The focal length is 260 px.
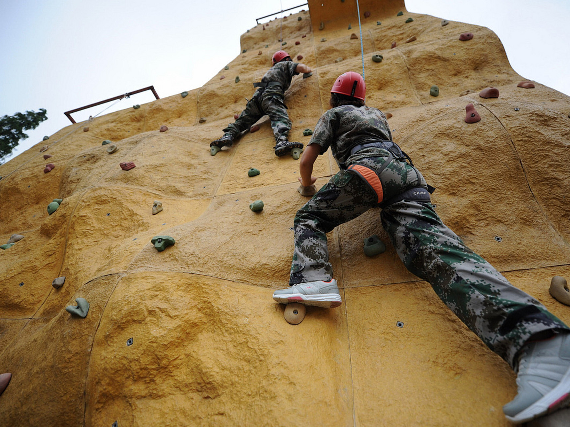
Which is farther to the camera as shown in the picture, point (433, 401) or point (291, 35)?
point (291, 35)

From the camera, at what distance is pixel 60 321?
4.95 feet

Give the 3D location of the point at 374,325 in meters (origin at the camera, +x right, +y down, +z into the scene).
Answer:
(0.45, 0.55, 1.26)

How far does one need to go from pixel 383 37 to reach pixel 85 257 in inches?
215

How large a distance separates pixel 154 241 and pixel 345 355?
1.33 metres

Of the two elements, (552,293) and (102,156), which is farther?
(102,156)

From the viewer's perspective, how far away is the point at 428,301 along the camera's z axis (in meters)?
1.28

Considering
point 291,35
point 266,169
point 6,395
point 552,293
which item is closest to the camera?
point 552,293

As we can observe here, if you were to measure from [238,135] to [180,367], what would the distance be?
9.06 ft

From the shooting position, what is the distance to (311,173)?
1833 mm

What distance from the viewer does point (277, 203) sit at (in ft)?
6.81

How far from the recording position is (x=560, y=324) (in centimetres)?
78

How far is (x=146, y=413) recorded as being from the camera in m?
1.14

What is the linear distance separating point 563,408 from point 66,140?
6.06 m

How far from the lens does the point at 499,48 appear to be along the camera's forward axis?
3.15 meters

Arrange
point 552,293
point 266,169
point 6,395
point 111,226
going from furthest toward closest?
point 266,169 > point 111,226 > point 6,395 > point 552,293

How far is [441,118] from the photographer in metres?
2.11

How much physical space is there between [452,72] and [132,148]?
4.02 metres

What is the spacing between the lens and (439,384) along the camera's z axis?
1007 millimetres

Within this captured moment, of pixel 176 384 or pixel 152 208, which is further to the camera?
pixel 152 208

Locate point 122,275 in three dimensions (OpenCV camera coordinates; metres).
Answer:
(-0.95, 0.36, 1.56)

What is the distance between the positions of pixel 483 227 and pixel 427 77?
2.54m

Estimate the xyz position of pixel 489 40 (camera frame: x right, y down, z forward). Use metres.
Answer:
(2.63, -2.22, 3.22)
